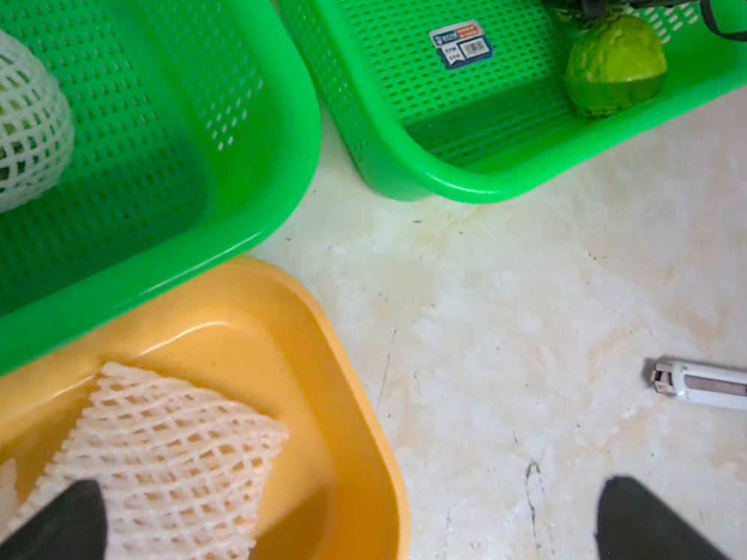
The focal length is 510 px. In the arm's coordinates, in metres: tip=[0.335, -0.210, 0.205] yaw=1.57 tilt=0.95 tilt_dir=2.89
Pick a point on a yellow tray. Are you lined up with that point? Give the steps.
Yellow tray: at (341, 374)
Going straight down, the gripper lands at: (231, 487)
Error right in the image ≈ 0.041 m
Error up in the image ≈ 0.045 m
Image right, in the arm's axes = (cos(yaw), sin(yaw)) = (cos(1.57), sin(1.57)) = (0.001, 1.000)
Image up, in the arm's axes = (-sin(yaw), cos(yaw)) = (-1.000, 0.001)
Move = error right × image right + error up × image up = 0.041 × (0.001, 1.000) + 0.045 × (-1.000, 0.001) = (-0.045, 0.041) m
Goal = tip + move = (0.335, -0.210) + (-0.045, 0.041) = (0.290, -0.169) m
Length of the move = √((-0.045)² + 0.041²) = 0.061 m
Lined up (within 0.02 m)? 0.061 ≥ 0.02, so no
